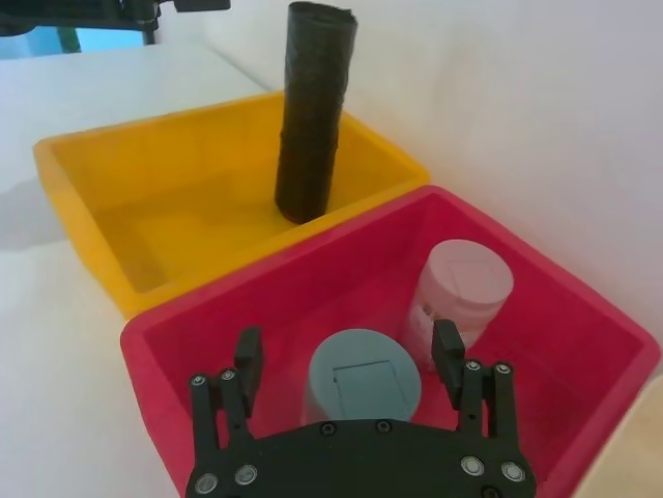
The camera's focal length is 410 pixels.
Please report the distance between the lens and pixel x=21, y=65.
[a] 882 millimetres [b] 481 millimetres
b

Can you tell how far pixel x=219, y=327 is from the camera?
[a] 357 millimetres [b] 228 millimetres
b

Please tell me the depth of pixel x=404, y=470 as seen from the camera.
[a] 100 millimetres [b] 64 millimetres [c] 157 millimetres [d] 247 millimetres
a

